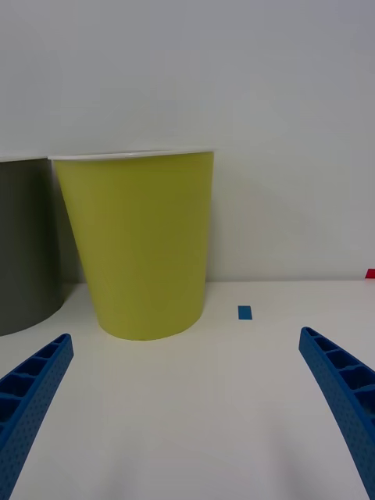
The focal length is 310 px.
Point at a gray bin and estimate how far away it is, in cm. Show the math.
Location: (30, 275)
Edges: (31, 159), (31, 325)
Apparent span = 325 - 159 = 166 px
True span ≈ 23.0 cm
Depth = focal length * true span / apparent span = 310 * 23.0 / 166 = 43.0 cm
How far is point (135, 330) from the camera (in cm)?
39.1
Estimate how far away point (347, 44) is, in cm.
42.0
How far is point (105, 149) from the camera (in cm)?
48.8
